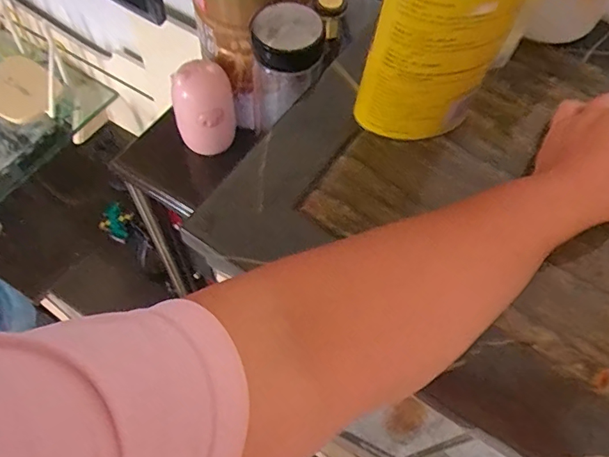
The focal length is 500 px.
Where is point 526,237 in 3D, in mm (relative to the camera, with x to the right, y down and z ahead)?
(137, 5, 308)

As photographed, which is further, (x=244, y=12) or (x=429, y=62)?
(x=244, y=12)

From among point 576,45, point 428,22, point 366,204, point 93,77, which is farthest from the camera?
point 93,77

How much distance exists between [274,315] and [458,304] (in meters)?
0.11

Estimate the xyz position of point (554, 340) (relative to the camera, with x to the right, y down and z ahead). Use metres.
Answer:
(0.172, 0.077, 0.341)

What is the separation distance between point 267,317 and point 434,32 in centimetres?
20.6

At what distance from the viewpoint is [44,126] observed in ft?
3.90

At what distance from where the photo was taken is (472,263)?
29.4 cm

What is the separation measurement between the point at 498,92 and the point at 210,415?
367 mm

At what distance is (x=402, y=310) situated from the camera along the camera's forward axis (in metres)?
0.28

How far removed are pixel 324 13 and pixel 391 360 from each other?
335mm

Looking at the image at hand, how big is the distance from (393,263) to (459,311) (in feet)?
0.17

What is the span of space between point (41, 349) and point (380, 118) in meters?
0.29

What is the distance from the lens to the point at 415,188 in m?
0.40

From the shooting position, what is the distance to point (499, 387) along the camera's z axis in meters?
0.32

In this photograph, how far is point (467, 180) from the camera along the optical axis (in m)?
0.41

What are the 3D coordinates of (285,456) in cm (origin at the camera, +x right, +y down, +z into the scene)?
(-1.0, 12.1, 26.5)

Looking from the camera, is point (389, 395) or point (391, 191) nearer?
point (389, 395)

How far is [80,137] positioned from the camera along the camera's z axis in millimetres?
1234

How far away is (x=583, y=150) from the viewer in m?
0.35

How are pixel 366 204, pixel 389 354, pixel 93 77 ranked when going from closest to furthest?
pixel 389 354 → pixel 366 204 → pixel 93 77

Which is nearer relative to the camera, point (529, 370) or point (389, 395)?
point (389, 395)

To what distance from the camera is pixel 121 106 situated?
1221 mm
